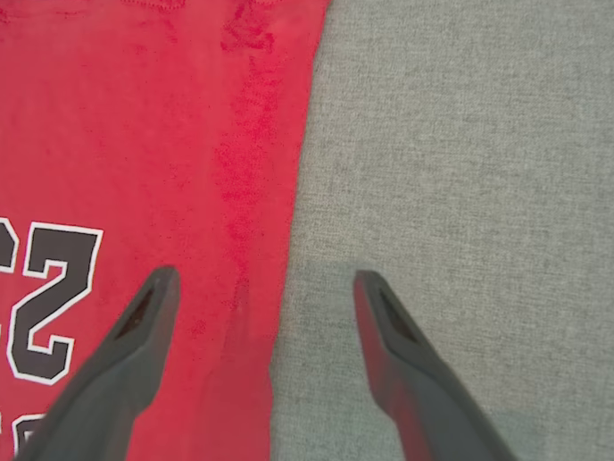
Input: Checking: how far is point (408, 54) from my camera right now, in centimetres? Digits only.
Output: 22.3
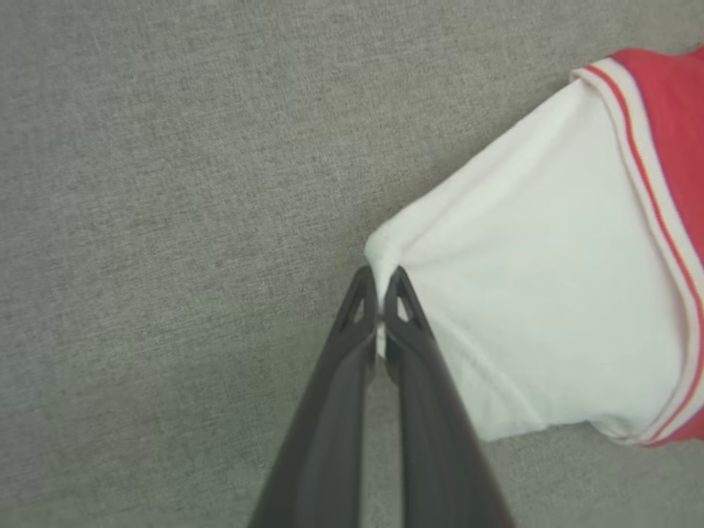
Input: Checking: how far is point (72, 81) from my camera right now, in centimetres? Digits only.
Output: 12.9
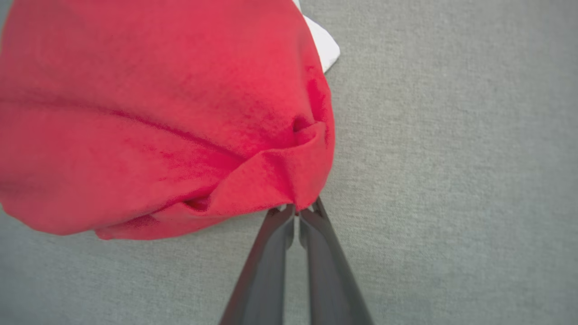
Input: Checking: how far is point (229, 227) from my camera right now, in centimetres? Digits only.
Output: 16.1
